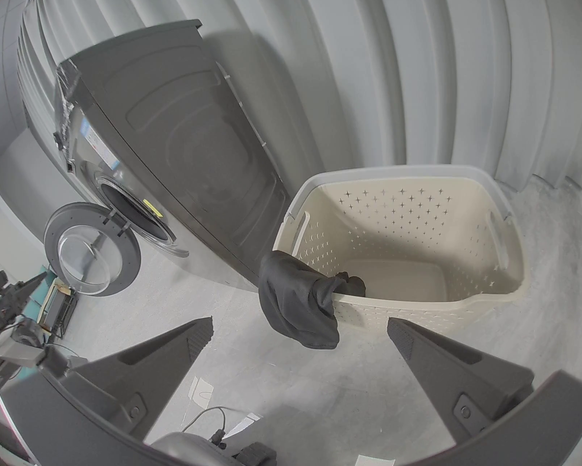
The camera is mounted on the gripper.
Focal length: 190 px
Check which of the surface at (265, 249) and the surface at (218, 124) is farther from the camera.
The surface at (265, 249)
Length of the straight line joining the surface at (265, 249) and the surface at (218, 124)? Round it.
41 cm
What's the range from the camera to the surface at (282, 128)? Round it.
67 cm
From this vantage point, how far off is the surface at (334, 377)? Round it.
43 cm
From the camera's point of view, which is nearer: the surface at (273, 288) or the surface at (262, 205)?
The surface at (273, 288)
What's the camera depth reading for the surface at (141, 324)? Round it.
86 cm
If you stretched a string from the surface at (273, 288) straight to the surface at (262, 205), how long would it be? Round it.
38 cm
